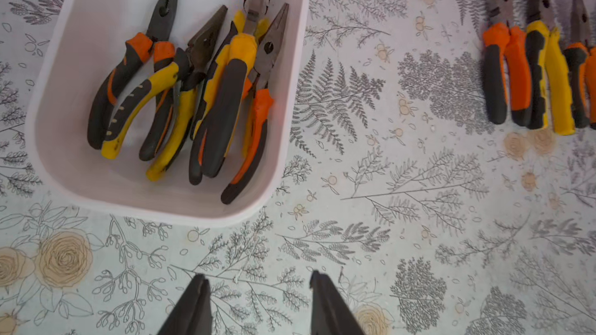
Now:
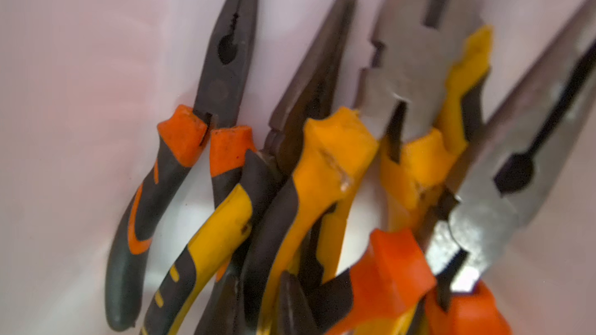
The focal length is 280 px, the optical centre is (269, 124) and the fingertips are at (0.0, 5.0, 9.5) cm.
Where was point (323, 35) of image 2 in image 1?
[216, 16]
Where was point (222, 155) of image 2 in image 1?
[161, 51]
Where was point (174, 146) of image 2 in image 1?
[135, 48]
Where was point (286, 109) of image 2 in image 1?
[196, 37]
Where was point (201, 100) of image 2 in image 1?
[150, 31]
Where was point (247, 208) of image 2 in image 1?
[177, 70]
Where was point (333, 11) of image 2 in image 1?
[220, 9]
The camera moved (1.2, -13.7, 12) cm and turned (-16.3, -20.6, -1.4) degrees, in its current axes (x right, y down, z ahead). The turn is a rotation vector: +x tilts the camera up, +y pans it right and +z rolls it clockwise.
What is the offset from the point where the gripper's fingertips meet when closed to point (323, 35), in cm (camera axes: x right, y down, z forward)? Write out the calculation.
Match in image 1: (216, 16)
Lens distortion: small, but non-square pixels can throw off triangulation
Depth ~ 9.8 cm
Right of the camera ~ 1.9 cm
Down from the camera ~ -2.9 cm
Offset = (right, down, depth) - fingertips = (1.9, -2.9, 9.8) - (0.0, 5.0, 9.5) = (1.9, -7.9, 0.3) cm
If I closed now, would that point be between the fingertips? no
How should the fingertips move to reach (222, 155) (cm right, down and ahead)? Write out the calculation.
Match in image 1: (161, 51)
Lens distortion: small
With the camera's turn undone = (161, 51) rotated by (16.3, 20.6, 1.4) degrees = (264, -37)
Parallax in y = -37 - 155 = -192 px
Pixels from centre = -37 - 124 = -161 px
Depth = (focal length * move down - pixels from centre * move ahead) / parallax = (280 * (-13.7) - (-161) * 12) / (-192) = (-3836 - (-1932)) / (-192) = -1904 / (-192) = 9.9 cm
Right of the camera = (x - centre x) * depth / focal length = (222 - 269) * 9.9 / 280 = -1.7 cm
Down from the camera = (y - centre y) * depth / focal length = (155 - 124) * 9.9 / 280 = 1.1 cm
Offset = (right, down, depth) - fingertips = (-1.7, 1.1, 9.9) - (0.0, 5.0, 9.5) = (-1.7, -3.9, 0.4) cm
If I closed now, would that point be between the fingertips? no
